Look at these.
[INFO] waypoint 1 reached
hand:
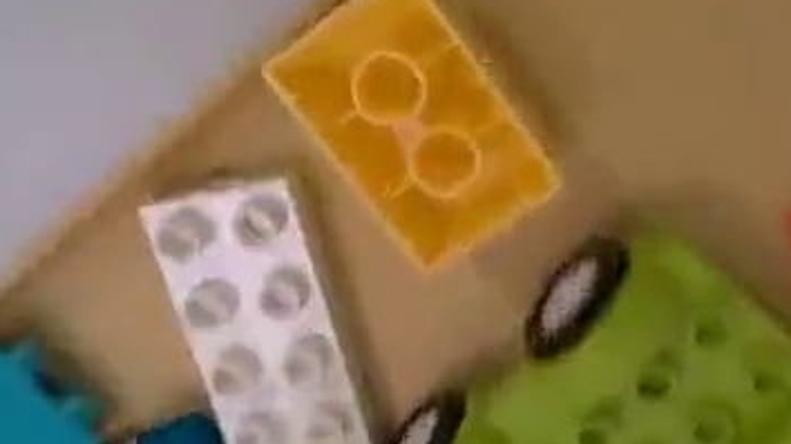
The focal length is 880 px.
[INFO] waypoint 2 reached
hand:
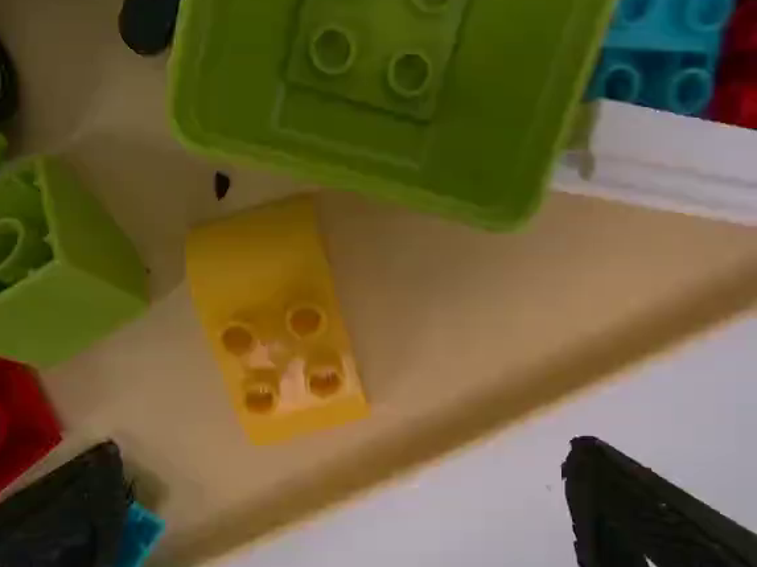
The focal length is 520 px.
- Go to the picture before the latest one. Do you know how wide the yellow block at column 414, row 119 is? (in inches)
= 1.3
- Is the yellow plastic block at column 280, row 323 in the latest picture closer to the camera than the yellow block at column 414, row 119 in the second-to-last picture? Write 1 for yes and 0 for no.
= 1
